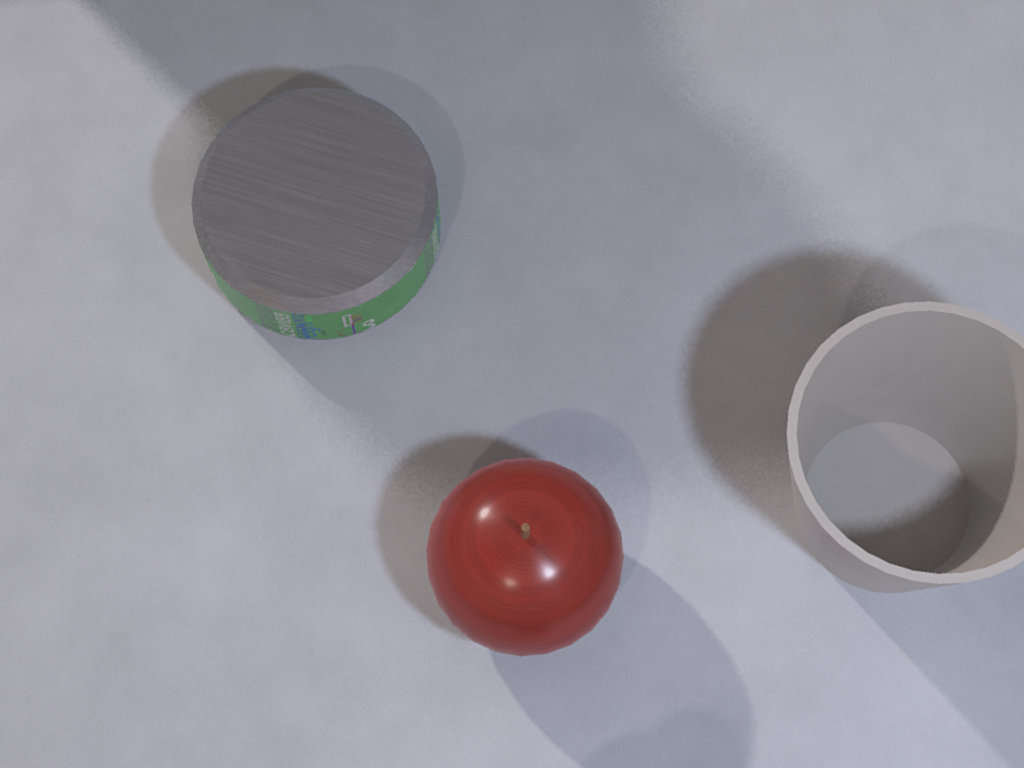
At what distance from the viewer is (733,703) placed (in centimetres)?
61.1

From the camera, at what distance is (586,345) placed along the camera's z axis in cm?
65.0

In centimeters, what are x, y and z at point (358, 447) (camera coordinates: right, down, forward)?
(-5.3, 2.2, 63.9)

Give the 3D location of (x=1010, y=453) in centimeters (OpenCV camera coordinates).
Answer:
(16.2, 2.3, 59.6)

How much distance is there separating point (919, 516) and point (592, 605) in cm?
12.6

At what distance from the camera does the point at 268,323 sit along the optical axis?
2.102 ft

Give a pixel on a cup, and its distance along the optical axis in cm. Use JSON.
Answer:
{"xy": [911, 448], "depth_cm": 63.4}

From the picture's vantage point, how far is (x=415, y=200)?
2.066ft

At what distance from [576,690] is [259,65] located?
26.0cm

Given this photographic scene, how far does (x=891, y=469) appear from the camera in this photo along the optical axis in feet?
2.072

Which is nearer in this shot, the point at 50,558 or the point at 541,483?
the point at 541,483

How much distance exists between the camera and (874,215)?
0.665 metres

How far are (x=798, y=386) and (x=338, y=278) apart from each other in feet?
0.531

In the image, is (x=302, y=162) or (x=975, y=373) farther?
(x=302, y=162)

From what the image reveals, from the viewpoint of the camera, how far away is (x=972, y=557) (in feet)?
1.946

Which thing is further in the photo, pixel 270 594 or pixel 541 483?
pixel 270 594

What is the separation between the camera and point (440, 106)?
2.229 feet

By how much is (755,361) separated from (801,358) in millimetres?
16
